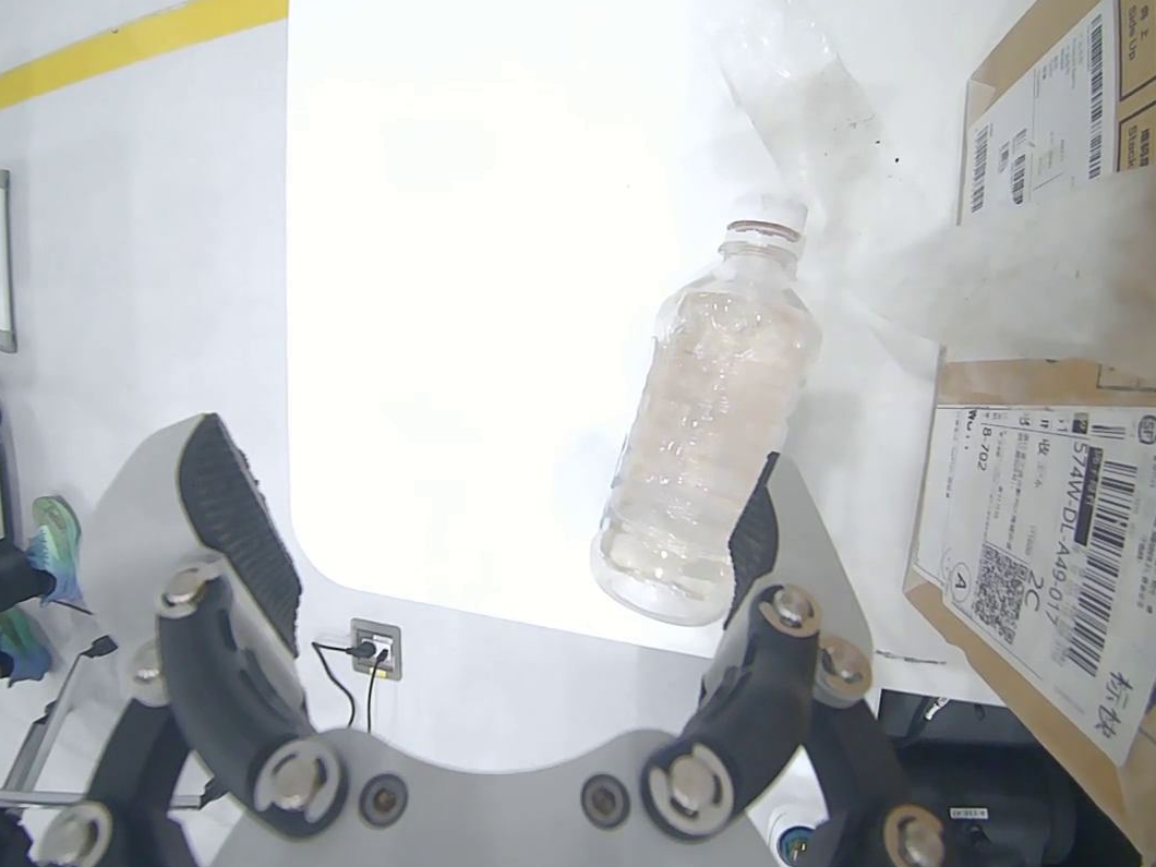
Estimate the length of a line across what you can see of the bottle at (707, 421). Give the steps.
Actual span ≈ 17.8 cm
Endpoints: (642, 612), (784, 199)
Span in the image = √((784 - 642)² + (612 - 199)²) = 437 px
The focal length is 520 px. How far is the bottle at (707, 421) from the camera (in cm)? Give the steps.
Depth = focal length × actual span / span in the image = 520 × 17.8 / 437 = 21.2 cm
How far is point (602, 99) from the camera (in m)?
0.260
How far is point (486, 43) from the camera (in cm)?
27.5
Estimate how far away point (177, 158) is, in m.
1.094
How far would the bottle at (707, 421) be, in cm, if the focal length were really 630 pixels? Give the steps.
Depth = focal length × actual span / span in the image = 630 × 17.8 / 437 = 25.7 cm
